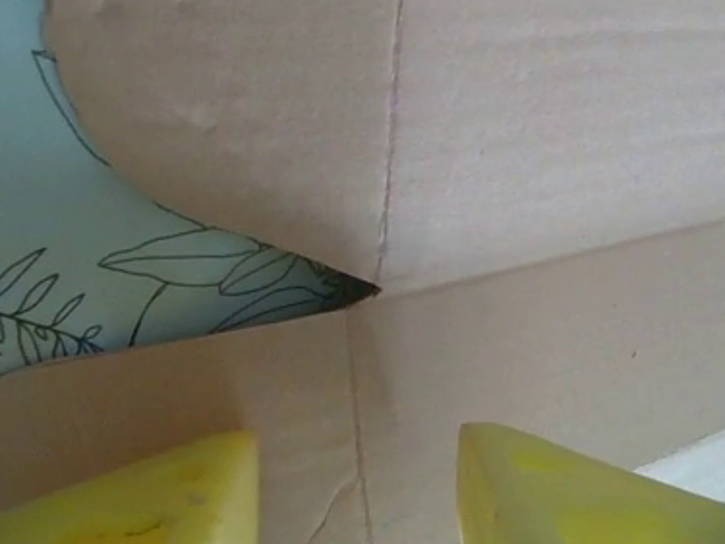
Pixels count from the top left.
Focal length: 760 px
### In this image, is the slotted cardboard near x=445, y=8 less than 2cm from the tips of the fingers? Write 1 for yes and 0 for no.
0

